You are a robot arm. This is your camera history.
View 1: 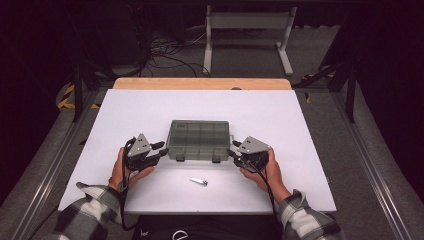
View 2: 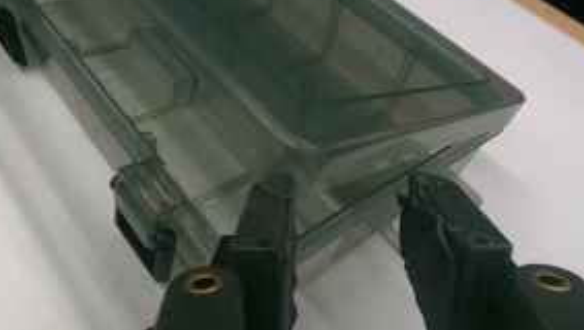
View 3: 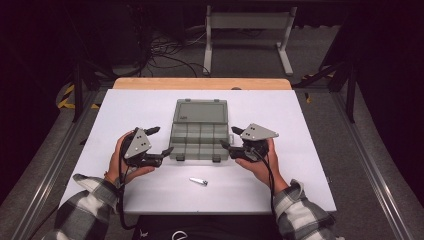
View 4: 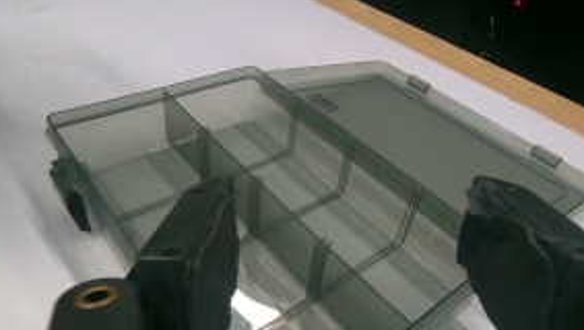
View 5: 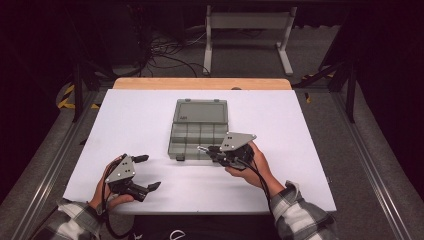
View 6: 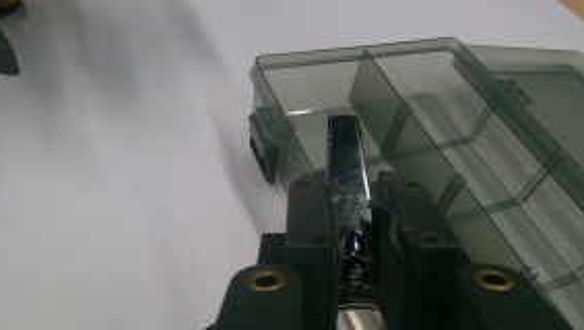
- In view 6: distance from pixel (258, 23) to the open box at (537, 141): 20.0 cm
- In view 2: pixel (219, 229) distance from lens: 15.6 cm
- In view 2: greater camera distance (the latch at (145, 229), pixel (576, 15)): Pixel (576, 15)
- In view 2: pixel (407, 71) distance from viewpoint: 19.7 cm
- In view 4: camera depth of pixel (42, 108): 31.5 cm
